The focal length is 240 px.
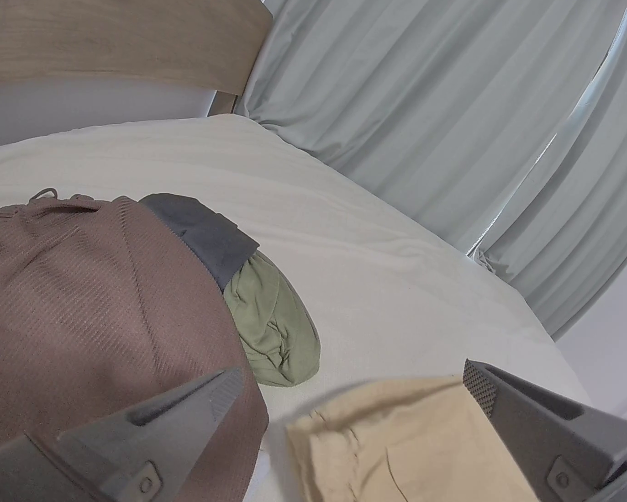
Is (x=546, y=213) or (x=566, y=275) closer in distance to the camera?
(x=546, y=213)

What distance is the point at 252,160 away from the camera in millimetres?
616

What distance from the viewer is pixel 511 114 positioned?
77.7cm

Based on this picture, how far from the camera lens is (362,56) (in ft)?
2.678

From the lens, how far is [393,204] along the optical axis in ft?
3.719

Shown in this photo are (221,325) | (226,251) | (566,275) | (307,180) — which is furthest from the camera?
(566,275)

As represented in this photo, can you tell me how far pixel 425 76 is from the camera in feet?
2.702

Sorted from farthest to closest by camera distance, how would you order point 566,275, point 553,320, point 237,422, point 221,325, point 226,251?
point 553,320 > point 566,275 > point 226,251 > point 221,325 > point 237,422

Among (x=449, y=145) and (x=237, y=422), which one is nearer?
(x=237, y=422)

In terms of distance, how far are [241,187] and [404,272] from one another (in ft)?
1.334

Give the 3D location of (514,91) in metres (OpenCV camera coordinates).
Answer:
(0.906, -0.756, 0.720)

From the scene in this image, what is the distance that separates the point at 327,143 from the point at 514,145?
3.045ft

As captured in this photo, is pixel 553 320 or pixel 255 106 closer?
pixel 255 106

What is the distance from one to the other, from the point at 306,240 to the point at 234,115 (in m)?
0.813

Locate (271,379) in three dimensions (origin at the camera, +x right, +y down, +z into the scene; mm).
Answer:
(-40, 116, 201)

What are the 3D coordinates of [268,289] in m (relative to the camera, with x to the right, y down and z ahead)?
(-0.046, 0.039, 0.241)

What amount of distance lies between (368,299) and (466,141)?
1.001 metres

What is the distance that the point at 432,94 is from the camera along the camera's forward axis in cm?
83.4

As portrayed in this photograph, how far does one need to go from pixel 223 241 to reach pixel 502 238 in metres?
1.460

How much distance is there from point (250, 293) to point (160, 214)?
0.123 m

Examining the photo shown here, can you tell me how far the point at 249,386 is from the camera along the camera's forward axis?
173 mm

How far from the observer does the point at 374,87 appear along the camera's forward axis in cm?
86.4

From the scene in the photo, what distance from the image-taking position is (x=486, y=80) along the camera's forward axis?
736 millimetres
